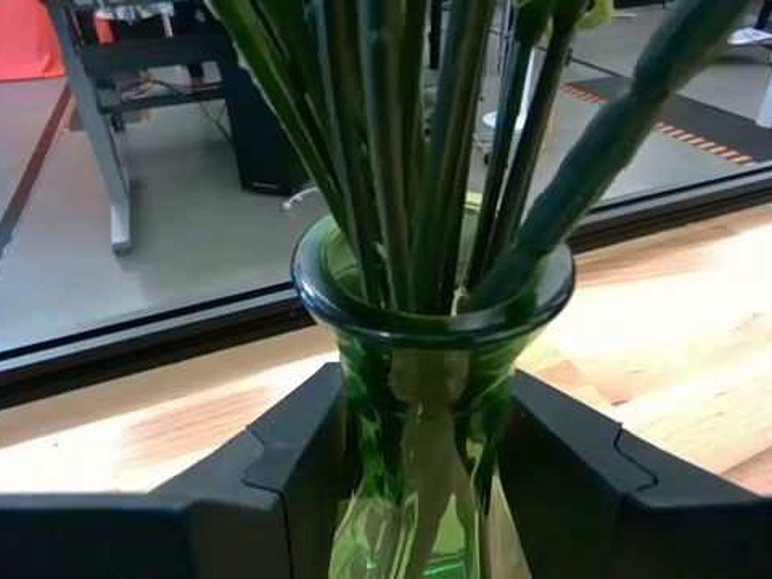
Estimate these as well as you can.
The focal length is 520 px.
(1) From the hand camera, give the green vase's vertical offset from the gripper centerline.
Solution: Down: 1.1cm.
